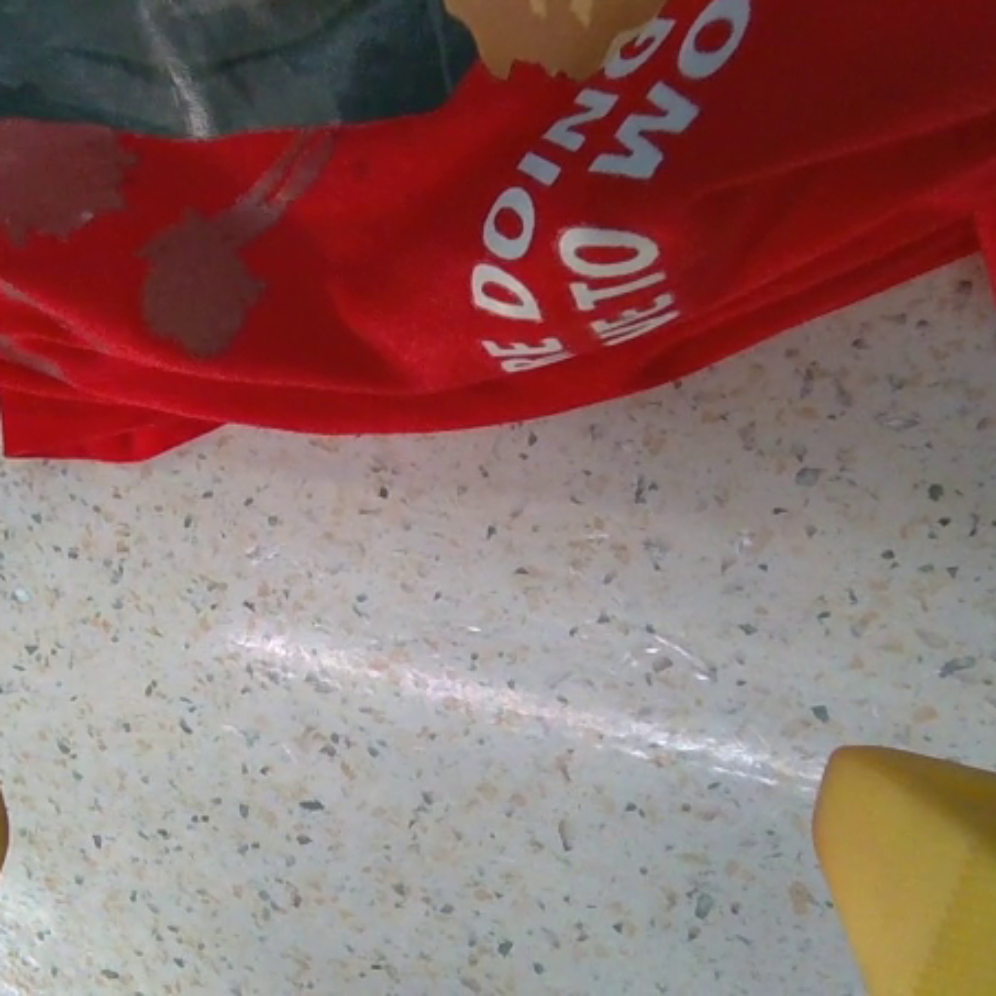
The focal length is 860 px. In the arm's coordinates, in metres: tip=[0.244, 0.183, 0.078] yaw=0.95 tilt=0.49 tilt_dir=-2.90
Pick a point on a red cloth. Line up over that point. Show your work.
Red cloth: pixel (847, 117)
Going straight down, the gripper lands at: (548, 614)
Offset right in the image ~ 0.040 m
Offset up in the image ~ 0.071 m
Image right, in the arm's axes = (cos(yaw), sin(yaw)) = (cos(0.95), sin(0.95)) = (0.582, 0.813)
Image up, in the arm's axes = (-sin(yaw), cos(yaw)) = (-0.813, 0.582)
Move = offset right * image right + offset up * image up = 0.040 * (0.582, 0.813) + 0.071 * (-0.813, 0.582) = (-0.034, 0.074) m
New position = tip + move = (0.244, 0.183) + (-0.034, 0.074) = (0.210, 0.257) m
Distance to move = sqrt((-0.034)**2 + 0.074**2) = 0.081 m
Lined up to begin with (within 0.02 m)? 0.081 >= 0.02, so no
